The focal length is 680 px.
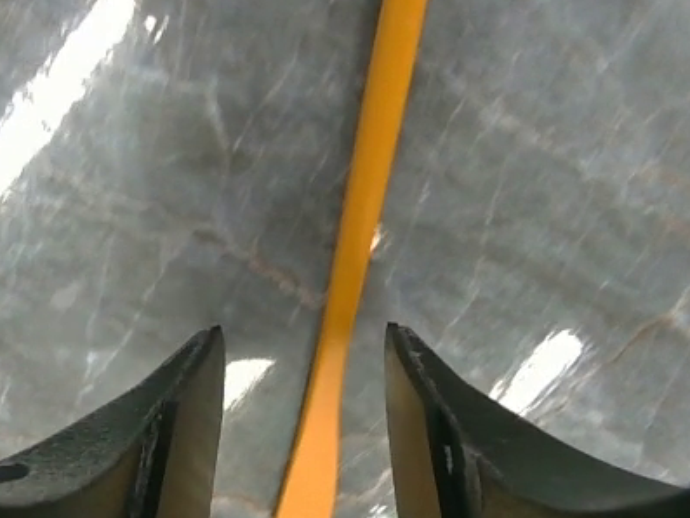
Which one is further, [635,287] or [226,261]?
[635,287]

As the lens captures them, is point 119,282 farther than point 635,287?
No

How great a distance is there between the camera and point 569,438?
7.10 inches

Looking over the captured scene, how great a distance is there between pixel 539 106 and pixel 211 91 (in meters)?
0.07

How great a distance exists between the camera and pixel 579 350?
17.1 cm

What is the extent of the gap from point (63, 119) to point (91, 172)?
1.2cm

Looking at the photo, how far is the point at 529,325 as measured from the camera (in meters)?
0.17

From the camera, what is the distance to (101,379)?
5.95 inches

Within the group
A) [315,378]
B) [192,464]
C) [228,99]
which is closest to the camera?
[192,464]

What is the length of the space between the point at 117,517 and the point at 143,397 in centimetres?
3.9

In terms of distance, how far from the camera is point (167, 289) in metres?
0.15

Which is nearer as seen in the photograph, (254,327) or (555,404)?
(254,327)

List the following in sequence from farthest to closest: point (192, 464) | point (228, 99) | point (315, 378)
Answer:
1. point (315, 378)
2. point (228, 99)
3. point (192, 464)

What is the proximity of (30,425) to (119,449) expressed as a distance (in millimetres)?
83

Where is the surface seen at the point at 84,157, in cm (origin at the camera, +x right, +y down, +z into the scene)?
(-5.3, -2.0, 13.4)

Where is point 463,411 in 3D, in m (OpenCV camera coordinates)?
(0.017, 0.022, 0.098)

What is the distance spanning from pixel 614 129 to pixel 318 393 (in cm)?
9.0

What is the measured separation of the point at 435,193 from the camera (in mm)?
151

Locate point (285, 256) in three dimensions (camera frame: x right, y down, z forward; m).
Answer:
(-0.013, -0.001, 0.149)

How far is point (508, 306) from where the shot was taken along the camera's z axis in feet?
0.54

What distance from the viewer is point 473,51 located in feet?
0.47

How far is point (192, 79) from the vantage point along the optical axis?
13.3 cm

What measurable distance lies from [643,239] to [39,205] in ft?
0.45
